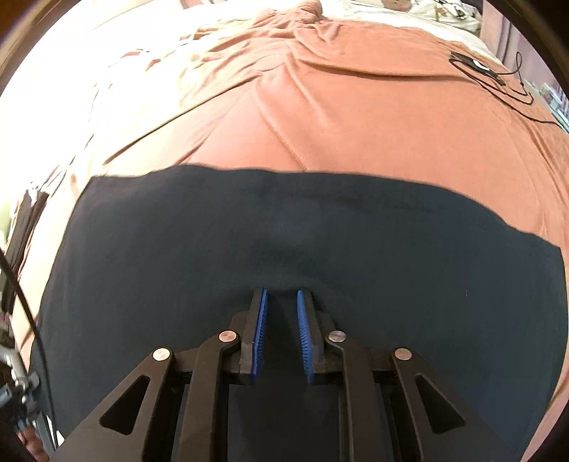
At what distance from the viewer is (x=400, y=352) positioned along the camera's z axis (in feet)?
0.256

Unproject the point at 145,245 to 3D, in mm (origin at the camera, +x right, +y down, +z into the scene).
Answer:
(-110, 4, 157)

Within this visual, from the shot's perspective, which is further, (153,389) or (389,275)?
(389,275)

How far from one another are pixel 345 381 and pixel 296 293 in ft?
0.239

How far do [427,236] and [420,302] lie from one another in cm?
4.4

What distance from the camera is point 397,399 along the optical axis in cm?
6.0

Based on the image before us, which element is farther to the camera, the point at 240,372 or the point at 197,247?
the point at 197,247

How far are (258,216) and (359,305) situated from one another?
3.48 inches

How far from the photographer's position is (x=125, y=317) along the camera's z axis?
0.138 meters

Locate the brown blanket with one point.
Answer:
[356, 117]

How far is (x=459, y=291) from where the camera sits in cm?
11.3

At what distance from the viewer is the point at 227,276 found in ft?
0.467

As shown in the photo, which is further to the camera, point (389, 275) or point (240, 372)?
point (389, 275)

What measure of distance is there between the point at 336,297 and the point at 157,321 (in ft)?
0.403

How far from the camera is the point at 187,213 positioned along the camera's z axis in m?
0.165

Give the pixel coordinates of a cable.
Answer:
(498, 78)

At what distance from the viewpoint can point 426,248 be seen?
0.127 metres

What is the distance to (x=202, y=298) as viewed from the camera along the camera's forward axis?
0.454 feet

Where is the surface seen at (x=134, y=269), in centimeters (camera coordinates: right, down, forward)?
(-12.0, 2.4, 15.2)
